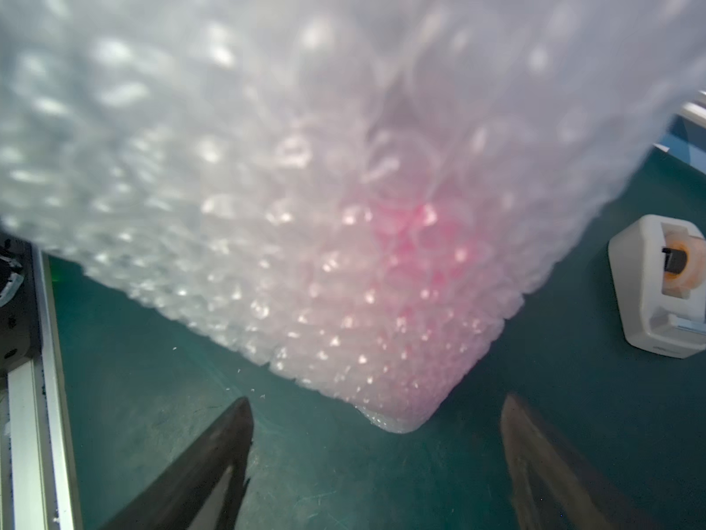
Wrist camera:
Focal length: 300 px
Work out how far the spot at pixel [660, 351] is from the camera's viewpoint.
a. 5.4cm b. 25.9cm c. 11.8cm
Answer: b
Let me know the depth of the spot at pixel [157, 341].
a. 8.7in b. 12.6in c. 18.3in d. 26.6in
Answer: b
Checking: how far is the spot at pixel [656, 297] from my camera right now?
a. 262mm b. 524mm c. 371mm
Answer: a
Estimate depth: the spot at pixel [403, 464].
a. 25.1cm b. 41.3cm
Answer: a
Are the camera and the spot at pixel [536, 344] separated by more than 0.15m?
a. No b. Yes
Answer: b
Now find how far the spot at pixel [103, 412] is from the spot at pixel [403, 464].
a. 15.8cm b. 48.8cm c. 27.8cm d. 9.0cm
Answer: c
